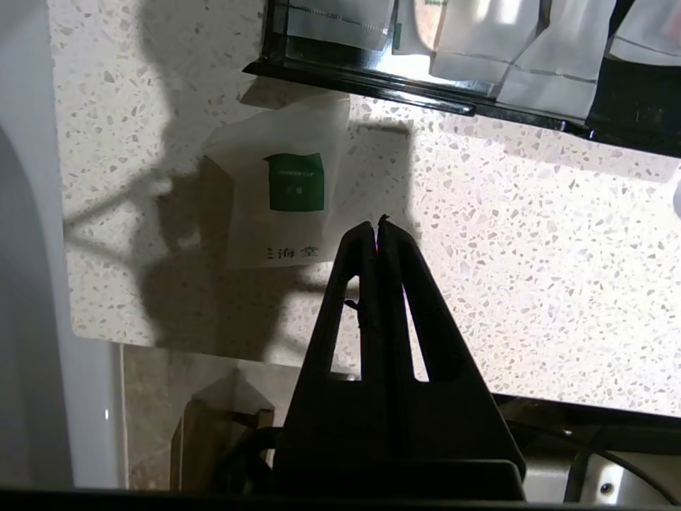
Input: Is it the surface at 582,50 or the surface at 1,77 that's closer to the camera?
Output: surface at 582,50
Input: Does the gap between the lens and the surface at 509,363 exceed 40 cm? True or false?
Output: false
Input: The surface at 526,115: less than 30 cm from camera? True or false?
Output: true
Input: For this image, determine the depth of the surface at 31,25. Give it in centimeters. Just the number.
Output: 40.7
